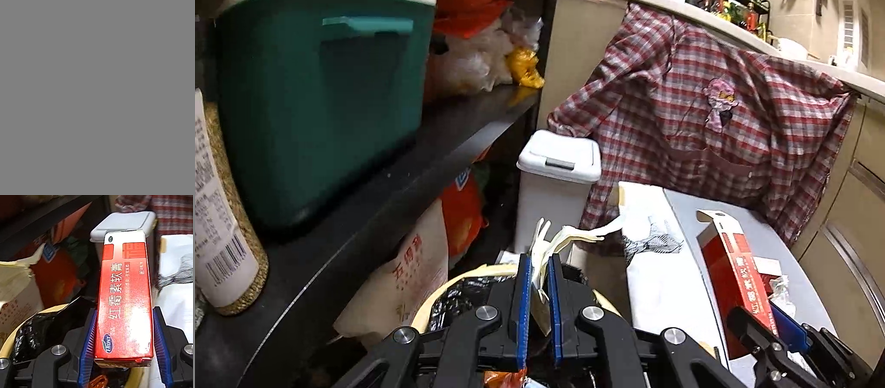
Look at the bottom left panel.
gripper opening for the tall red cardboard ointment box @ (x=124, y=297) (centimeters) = 3.3
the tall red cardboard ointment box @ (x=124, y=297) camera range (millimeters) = 121
